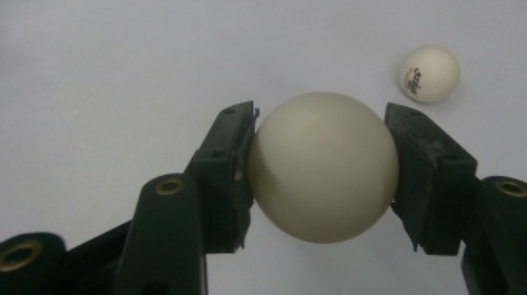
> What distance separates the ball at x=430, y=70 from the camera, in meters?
0.221
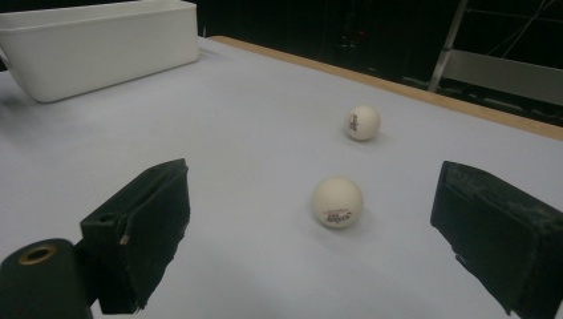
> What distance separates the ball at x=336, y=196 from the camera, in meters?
0.216
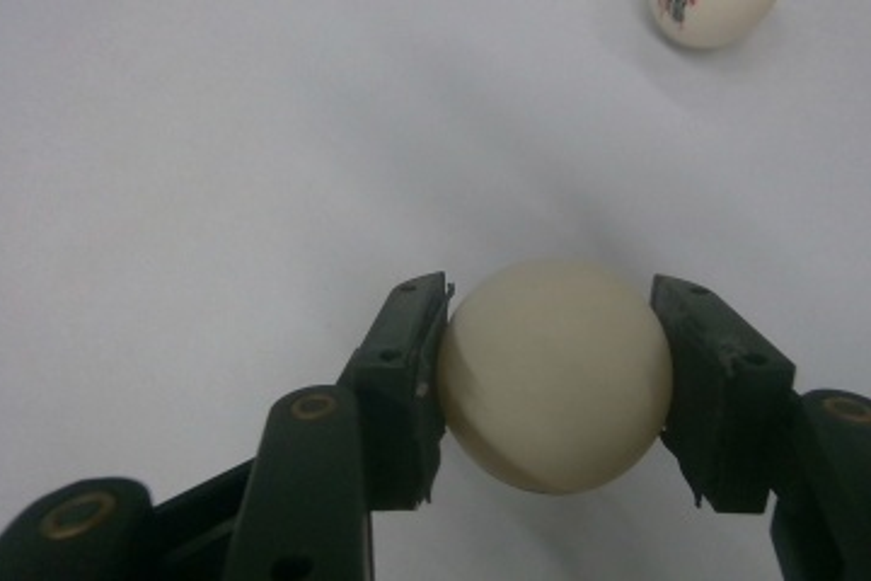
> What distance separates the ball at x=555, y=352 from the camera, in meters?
0.075
